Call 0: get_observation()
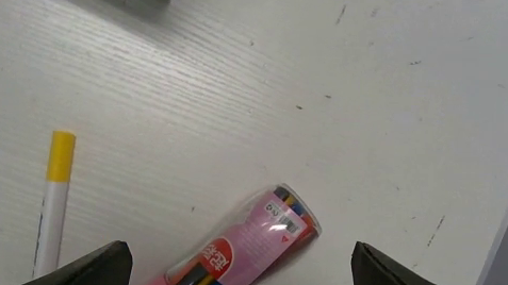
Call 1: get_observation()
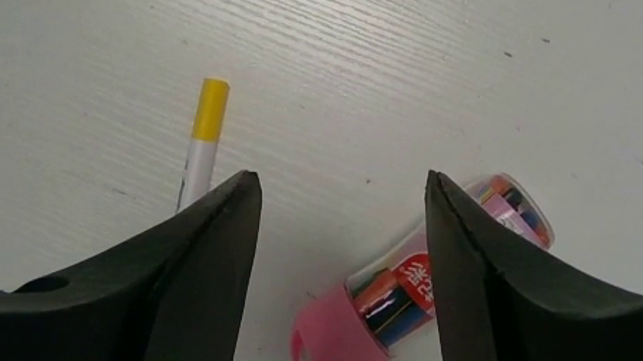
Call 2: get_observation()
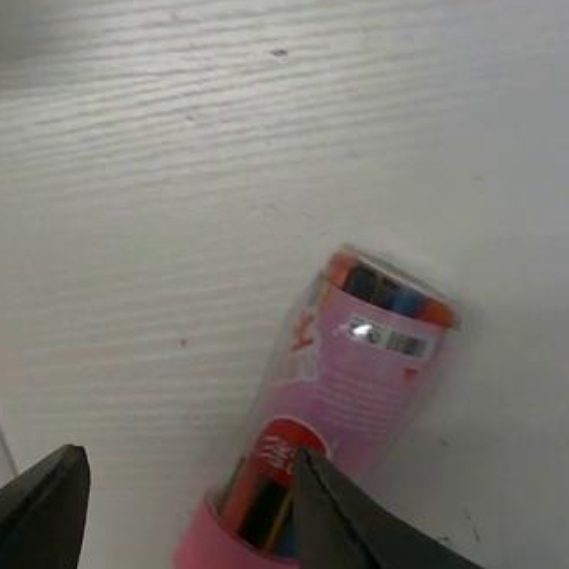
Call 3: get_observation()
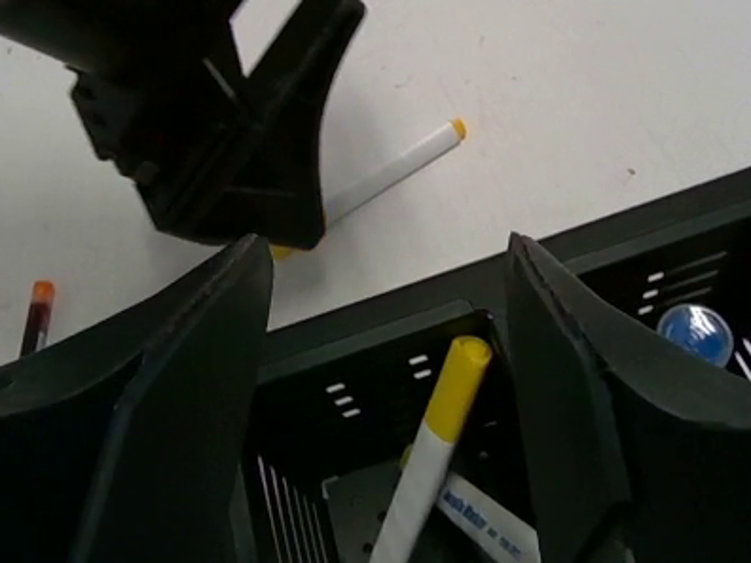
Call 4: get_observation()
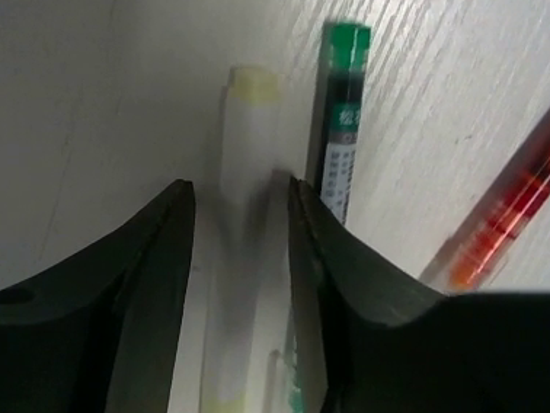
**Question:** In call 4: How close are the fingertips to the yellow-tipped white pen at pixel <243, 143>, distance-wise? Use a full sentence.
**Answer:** Distance from the claw tips to the yellow-tipped white pen at pixel <243, 143> is estimated at 13 millimetres.

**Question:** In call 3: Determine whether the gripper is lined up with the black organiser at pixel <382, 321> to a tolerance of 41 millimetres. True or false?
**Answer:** false

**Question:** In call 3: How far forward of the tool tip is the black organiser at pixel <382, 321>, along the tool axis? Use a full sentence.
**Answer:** The approach-axis offset between the TCP and the black organiser at pixel <382, 321> is 20 millimetres.

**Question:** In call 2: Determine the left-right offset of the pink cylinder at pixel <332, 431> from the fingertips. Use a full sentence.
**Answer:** The lateral move that lines the hand up with the pink cylinder at pixel <332, 431> is 39 millimetres to the right.

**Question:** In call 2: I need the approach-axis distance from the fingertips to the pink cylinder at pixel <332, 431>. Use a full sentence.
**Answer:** In the gripper's forward direction, the gap from the tips to the pink cylinder at pixel <332, 431> measures 35 millimetres.

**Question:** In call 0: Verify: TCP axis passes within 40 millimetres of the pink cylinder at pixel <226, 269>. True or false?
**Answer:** false

